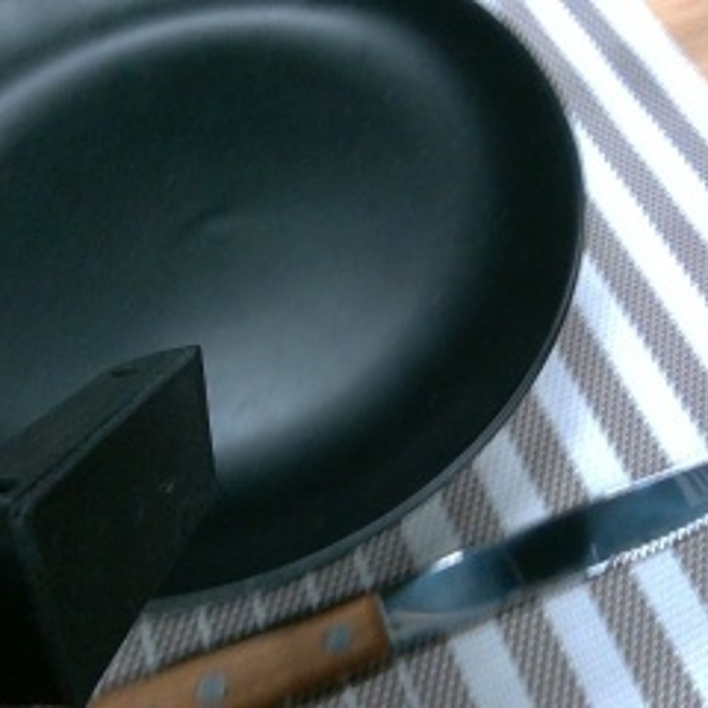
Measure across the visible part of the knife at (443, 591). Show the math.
Actual span ~ 1.3 cm
Endpoints: (434, 568), (457, 625)
Span in the image = sqrt((457 - 434)**2 + (625 - 568)**2) = 61 px
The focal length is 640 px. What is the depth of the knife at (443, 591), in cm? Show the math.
Depth = focal length * actual span / span in the image = 640 * 1.3 / 61 = 13.6 cm
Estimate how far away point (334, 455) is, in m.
0.16
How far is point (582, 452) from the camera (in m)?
0.16
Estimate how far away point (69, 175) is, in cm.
19.8
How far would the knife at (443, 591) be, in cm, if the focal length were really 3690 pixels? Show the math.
Depth = focal length * actual span / span in the image = 3690 * 1.3 / 61 = 78.6 cm
